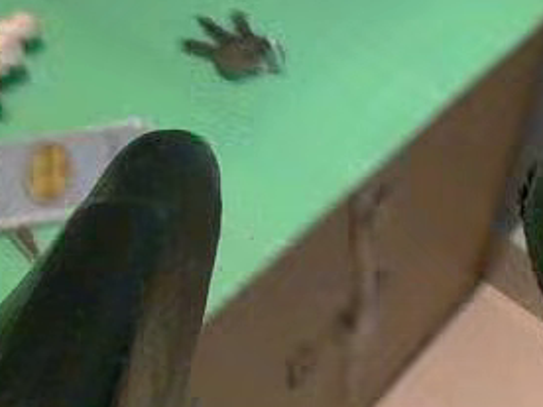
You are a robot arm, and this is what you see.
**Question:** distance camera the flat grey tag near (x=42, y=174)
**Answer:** 0.361 meters

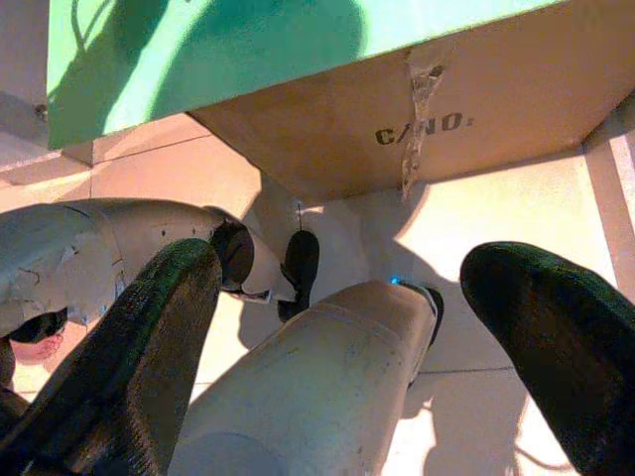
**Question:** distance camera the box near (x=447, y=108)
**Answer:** 0.439 meters

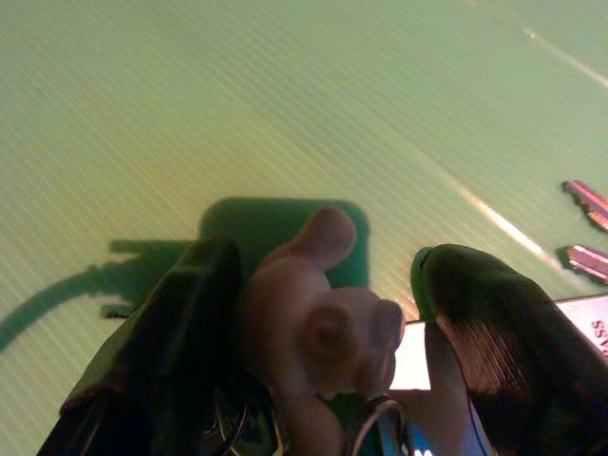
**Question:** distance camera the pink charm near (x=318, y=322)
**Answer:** 0.079 meters

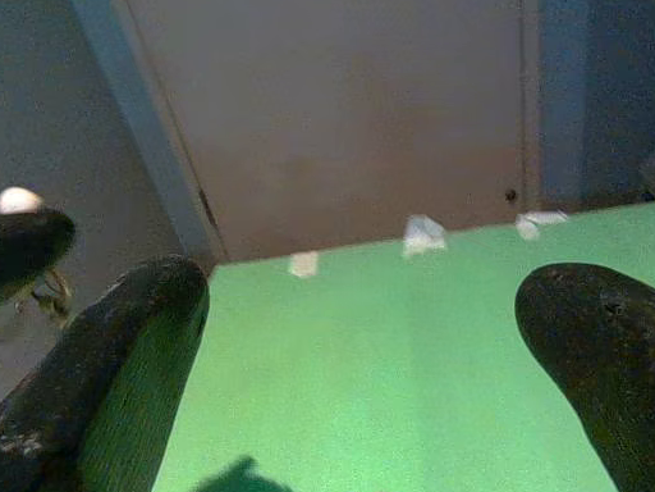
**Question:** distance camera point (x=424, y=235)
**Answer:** 0.572 meters

